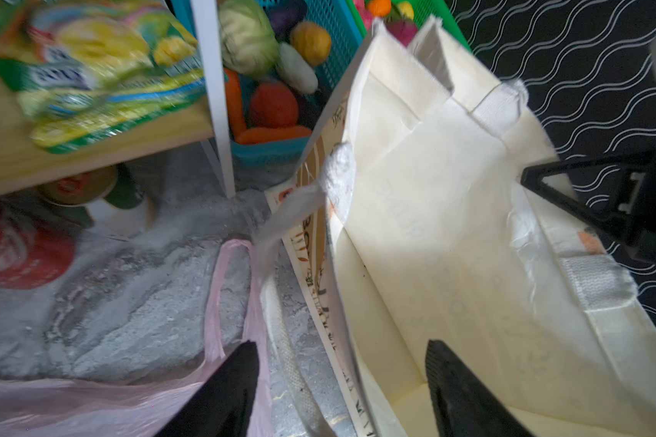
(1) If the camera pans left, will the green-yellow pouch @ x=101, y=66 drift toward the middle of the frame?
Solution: Yes.
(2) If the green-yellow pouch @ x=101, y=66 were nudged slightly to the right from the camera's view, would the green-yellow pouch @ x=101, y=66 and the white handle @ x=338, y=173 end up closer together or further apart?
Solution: Closer together.
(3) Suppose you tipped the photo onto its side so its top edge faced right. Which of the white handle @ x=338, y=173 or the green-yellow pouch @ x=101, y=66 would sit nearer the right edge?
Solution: The green-yellow pouch.
